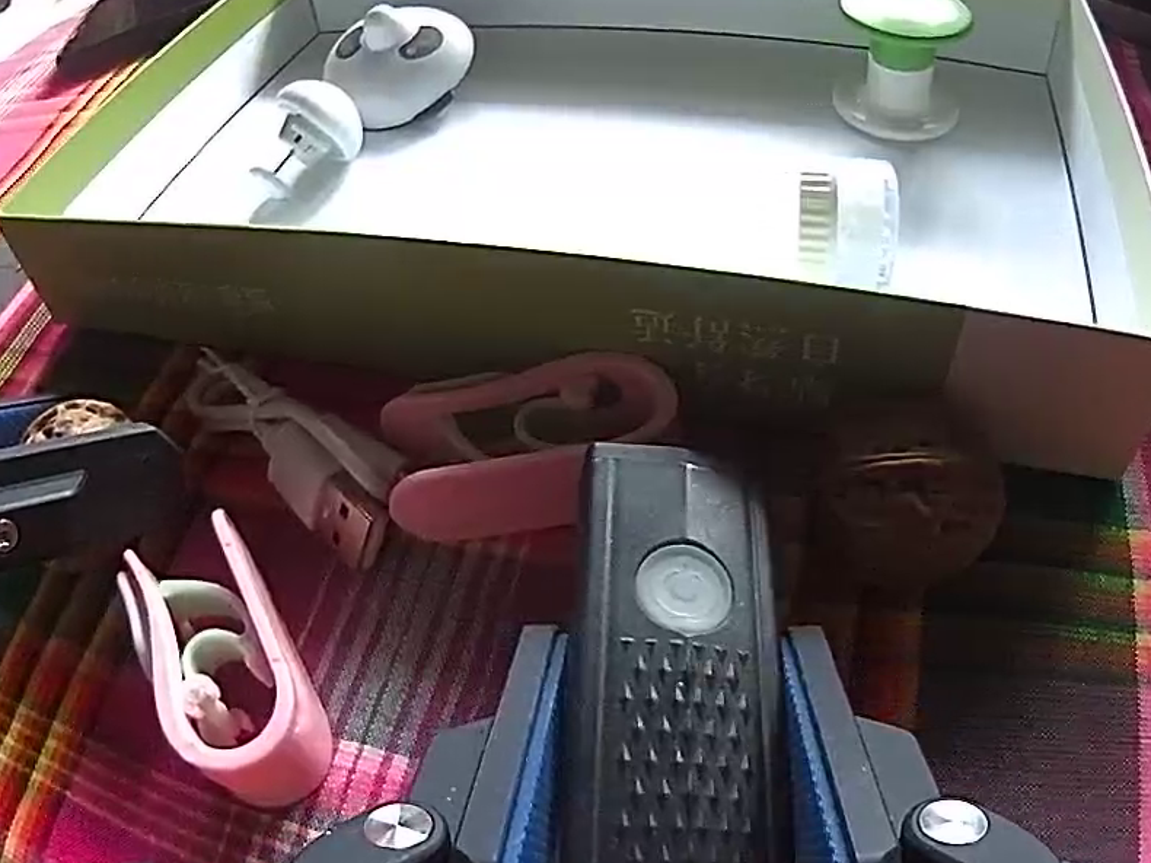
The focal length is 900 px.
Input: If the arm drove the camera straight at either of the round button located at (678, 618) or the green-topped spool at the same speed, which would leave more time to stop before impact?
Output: The green-topped spool
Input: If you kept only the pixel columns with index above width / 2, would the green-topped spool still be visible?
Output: Yes
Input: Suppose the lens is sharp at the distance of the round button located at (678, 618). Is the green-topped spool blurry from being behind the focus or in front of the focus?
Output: Behind the focus
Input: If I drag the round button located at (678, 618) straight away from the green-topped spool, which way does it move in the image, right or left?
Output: Left
